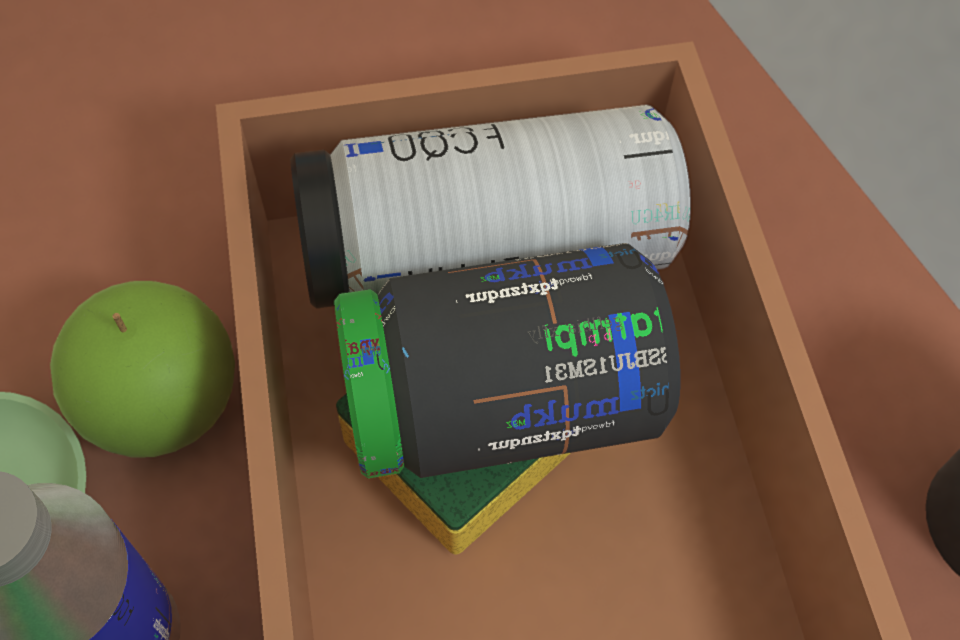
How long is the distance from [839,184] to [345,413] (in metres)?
0.263

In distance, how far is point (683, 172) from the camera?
0.423m

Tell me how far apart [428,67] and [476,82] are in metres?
0.109

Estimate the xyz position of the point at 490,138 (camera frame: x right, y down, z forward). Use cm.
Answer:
(0.4, -6.7, 42.0)

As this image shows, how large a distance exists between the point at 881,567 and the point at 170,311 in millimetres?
268

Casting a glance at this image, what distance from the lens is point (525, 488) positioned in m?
0.448

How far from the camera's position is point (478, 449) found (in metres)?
0.381

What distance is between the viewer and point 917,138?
4.456ft

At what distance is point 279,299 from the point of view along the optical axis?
499 mm

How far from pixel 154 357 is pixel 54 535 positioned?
100 mm

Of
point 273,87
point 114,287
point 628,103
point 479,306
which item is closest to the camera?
point 479,306

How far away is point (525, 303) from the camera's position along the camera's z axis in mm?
377

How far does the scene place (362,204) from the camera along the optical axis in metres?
0.404

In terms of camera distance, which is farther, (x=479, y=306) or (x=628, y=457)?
(x=628, y=457)

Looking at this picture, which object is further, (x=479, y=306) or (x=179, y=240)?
(x=179, y=240)

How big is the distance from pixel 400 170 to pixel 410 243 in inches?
1.05

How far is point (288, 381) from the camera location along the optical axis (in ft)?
1.574

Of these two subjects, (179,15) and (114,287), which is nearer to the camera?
(114,287)

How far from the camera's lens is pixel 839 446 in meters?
0.390

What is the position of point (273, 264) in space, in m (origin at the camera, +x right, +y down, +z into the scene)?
(-0.092, -0.025, 0.508)

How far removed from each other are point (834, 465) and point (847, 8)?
121.6 centimetres

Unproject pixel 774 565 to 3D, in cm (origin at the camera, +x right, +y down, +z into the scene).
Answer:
(11.5, 9.6, 44.3)

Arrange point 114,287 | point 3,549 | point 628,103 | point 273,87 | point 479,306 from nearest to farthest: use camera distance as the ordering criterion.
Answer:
point 3,549, point 479,306, point 114,287, point 628,103, point 273,87
